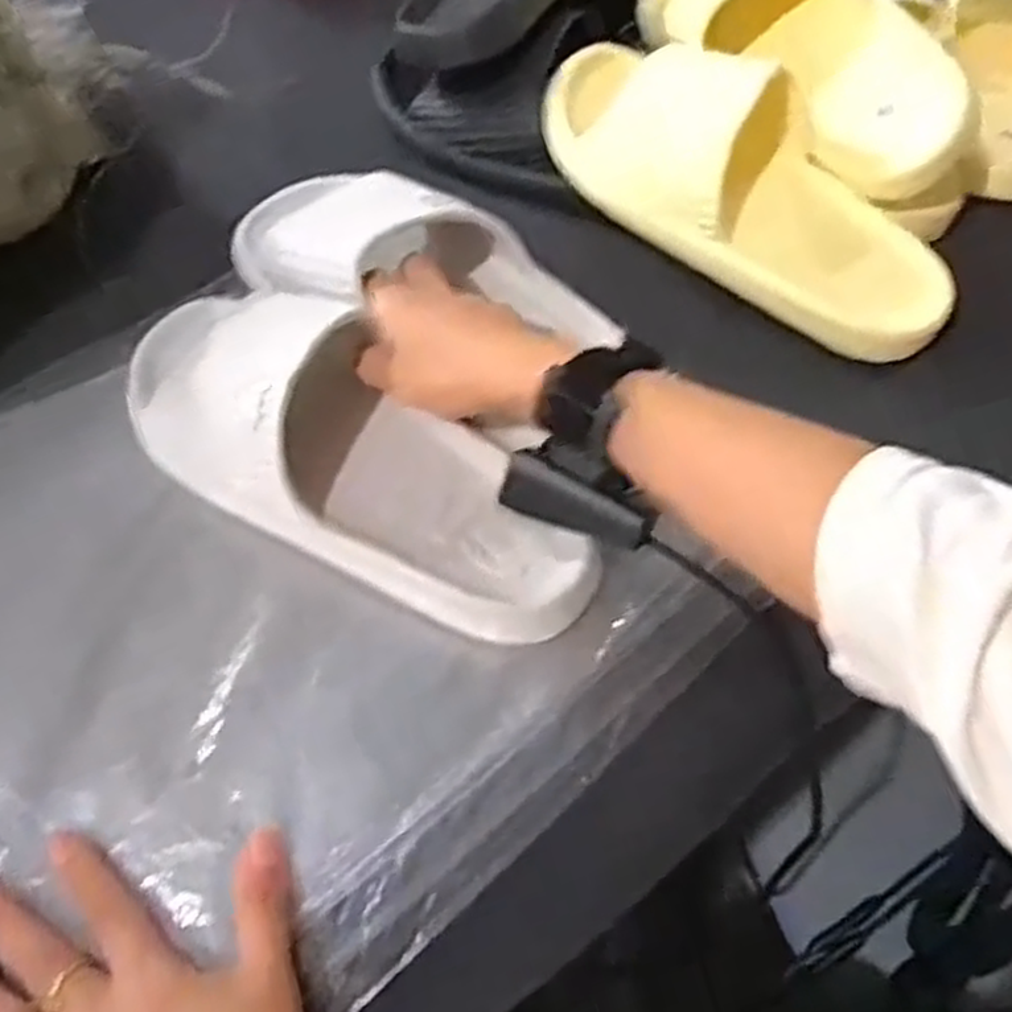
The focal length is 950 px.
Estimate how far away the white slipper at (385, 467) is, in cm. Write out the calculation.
Edge pixels: (141, 338), (600, 579)
Physical size parallel to the image plane ≈ 24.8 cm
Size in pixels = √((600 − 141)² + (579 − 338)²) = 518 px
Distance = focal length × physical size ÷ size in pixels = 950 × 24.8 ÷ 518 = 45.5 cm
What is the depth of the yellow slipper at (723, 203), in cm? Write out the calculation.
Edge pixels: (562, 63), (955, 306)
Physical size parallel to the image plane ≈ 26.1 cm
Size in pixels = √((955 − 562)² + (306 − 63)²) = 462 px
Distance = focal length × physical size ÷ size in pixels = 950 × 26.1 ÷ 462 = 53.7 cm
